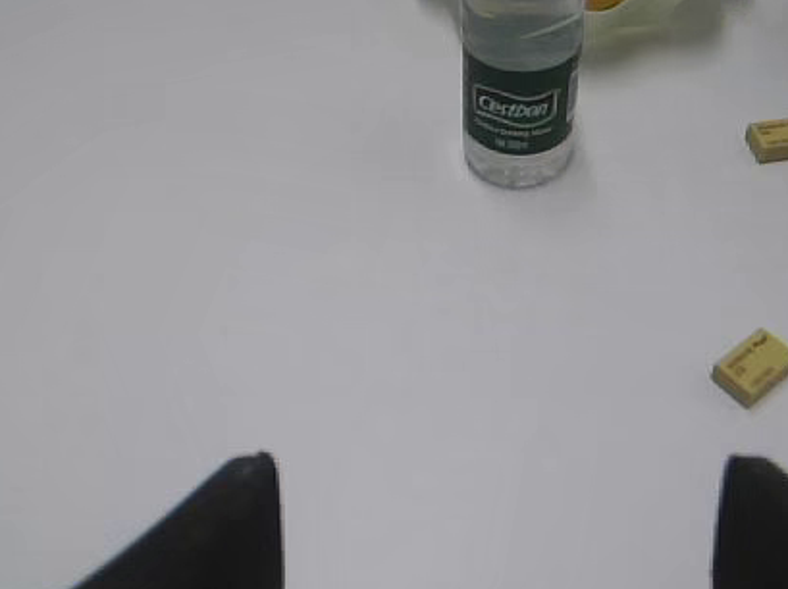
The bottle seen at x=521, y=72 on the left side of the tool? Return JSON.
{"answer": false}
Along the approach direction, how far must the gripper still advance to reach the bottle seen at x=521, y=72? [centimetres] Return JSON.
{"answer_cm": 33.4}
